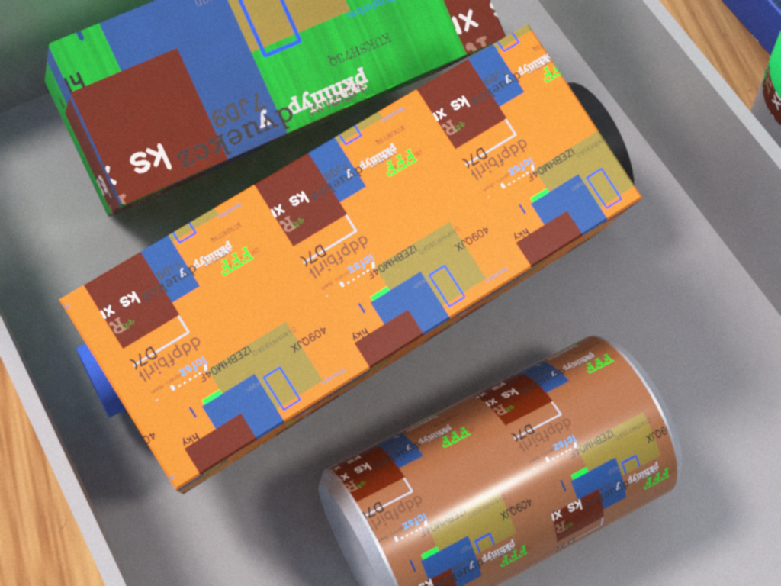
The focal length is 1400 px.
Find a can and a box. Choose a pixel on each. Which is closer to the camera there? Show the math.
Can: pixel (506, 473), depth: about 48.8 cm
Box: pixel (239, 78), depth: about 53.7 cm
Comparison: 48.8 < 53.7
Answer: can
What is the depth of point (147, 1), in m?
0.631
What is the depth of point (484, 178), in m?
0.479
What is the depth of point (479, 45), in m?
0.562
